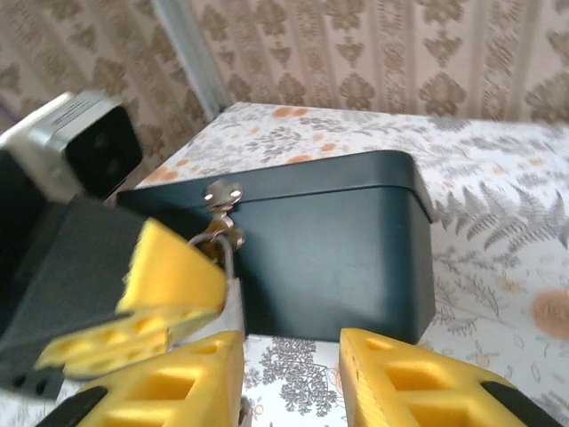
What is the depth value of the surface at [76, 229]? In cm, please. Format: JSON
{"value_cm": 12.5}
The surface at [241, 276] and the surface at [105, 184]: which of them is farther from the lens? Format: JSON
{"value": "surface at [105, 184]"}
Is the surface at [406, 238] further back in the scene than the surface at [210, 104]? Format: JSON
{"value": false}
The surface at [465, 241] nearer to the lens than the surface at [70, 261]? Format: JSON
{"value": false}
